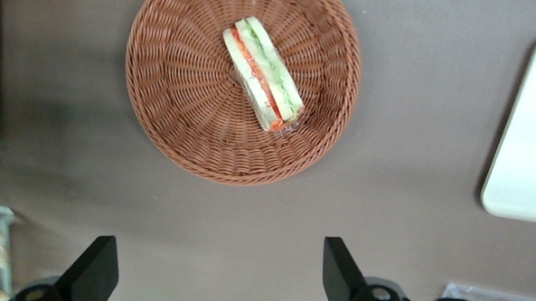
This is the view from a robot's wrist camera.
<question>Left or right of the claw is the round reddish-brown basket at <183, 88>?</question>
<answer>left</answer>
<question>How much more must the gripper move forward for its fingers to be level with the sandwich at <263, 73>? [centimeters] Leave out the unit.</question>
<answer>24.8</answer>
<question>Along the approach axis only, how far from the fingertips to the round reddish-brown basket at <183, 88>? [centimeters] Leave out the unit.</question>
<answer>33.7</answer>
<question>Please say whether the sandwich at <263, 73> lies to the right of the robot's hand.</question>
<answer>Yes.</answer>
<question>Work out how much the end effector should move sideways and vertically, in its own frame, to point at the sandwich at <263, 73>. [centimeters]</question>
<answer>3.0 right; 7.5 up</answer>
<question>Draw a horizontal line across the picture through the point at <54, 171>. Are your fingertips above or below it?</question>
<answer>Below.</answer>
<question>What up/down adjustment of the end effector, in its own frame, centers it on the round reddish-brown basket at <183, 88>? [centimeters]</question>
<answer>5.5 up</answer>
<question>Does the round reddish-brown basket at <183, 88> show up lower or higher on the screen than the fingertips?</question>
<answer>Higher.</answer>
